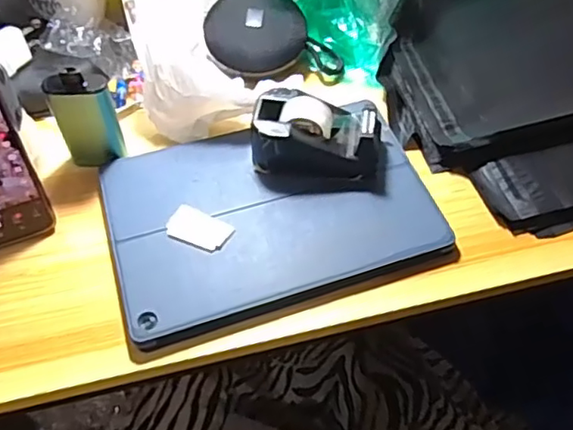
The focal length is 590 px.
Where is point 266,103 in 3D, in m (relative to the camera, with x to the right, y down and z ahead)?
(-0.015, -0.088, 0.460)

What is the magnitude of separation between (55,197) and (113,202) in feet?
0.197

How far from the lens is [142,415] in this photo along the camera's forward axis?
0.557 meters

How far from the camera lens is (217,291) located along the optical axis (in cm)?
41.7

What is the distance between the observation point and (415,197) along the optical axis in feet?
1.502

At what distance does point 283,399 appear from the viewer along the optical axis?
66.3 cm

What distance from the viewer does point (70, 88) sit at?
0.423 meters

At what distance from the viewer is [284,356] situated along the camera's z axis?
701 millimetres

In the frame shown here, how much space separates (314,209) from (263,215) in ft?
0.129

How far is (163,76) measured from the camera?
0.464 meters

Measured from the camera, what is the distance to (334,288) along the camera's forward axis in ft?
1.438

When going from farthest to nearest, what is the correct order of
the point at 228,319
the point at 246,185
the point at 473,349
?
the point at 473,349 → the point at 246,185 → the point at 228,319

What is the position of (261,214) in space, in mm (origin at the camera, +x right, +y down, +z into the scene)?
(-19, -1, 448)

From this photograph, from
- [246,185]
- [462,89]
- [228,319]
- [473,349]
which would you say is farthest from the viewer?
[473,349]

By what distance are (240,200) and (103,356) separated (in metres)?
0.144

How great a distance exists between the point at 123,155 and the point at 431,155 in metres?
0.254

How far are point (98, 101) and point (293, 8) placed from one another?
0.676 ft

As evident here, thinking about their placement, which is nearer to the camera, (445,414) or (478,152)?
(478,152)

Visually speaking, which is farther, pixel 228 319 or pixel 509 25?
pixel 509 25

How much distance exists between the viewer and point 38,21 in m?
0.511

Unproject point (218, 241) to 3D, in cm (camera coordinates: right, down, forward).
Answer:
(-4.9, 1.8, 43.3)

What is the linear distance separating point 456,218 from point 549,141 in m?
0.103

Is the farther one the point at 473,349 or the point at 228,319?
the point at 473,349
